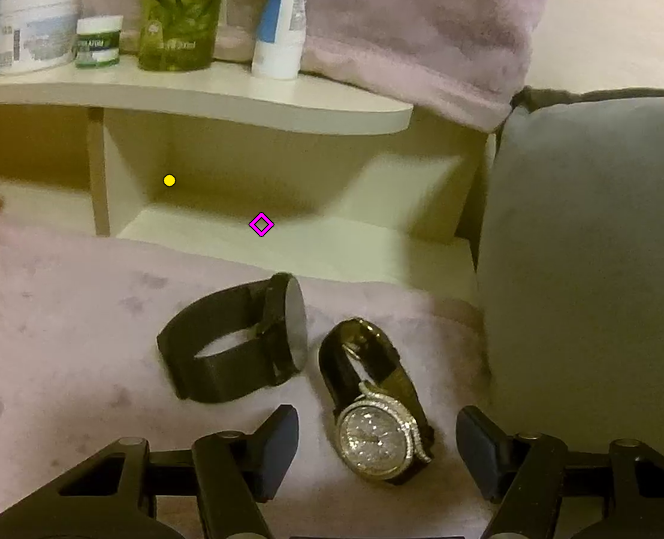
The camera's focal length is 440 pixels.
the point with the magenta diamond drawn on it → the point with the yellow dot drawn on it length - 0.088 m.
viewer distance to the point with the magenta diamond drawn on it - 0.305 m.
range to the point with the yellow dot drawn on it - 0.326 m.
